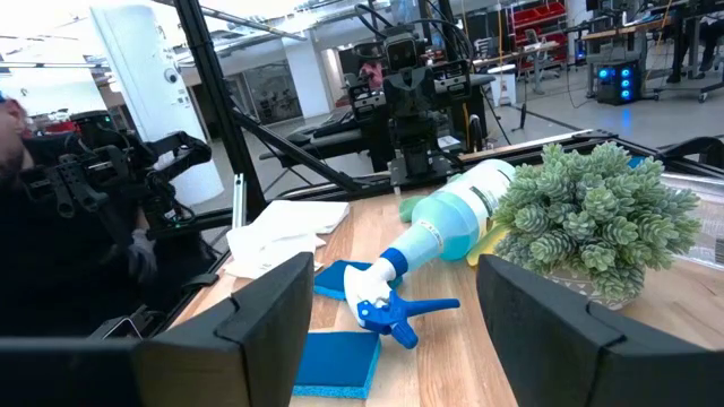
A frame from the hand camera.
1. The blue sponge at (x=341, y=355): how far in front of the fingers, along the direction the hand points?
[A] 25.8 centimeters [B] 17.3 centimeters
B
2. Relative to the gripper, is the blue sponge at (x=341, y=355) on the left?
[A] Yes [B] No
A
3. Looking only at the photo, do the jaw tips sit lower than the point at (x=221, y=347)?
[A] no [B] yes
A
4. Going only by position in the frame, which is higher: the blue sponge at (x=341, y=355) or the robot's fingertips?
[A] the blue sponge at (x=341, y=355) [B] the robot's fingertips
B
